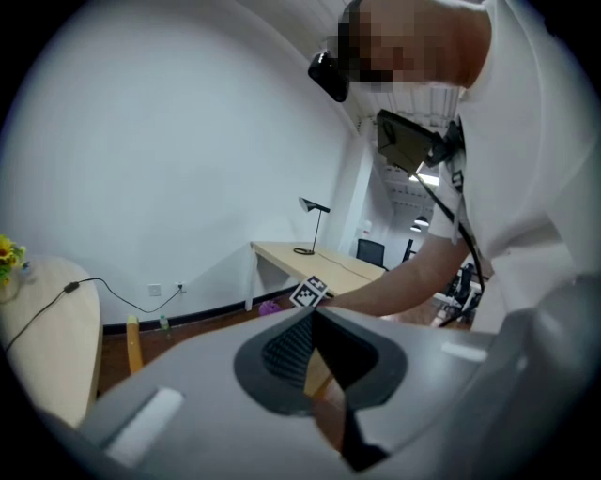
**Is the separation between the cloth at <270, 307> and the camera under 0.2 m?**
no

**Tell me the distance from the viewpoint to the point at <222, 308>. Round it.**
1.09 m

**What depth does the camera see the point at <365, 163> at? Round it.**
1.95 m

**Give the depth of the point at <229, 170> relative to the camera. Round it.**
0.88 m

**How far is the point at <338, 222> from where the picture was taken? Round it.**
1.99 m

**How far is it from the cloth at <270, 307> over to the point at <338, 222>? Round it.**
1.76 m

**Distance of the point at <204, 326> from the lens? Round it.**
0.91 m

**Which one is closer to the lens, the point at <371, 157> or the point at <329, 272>, in this image?**
the point at <329, 272>

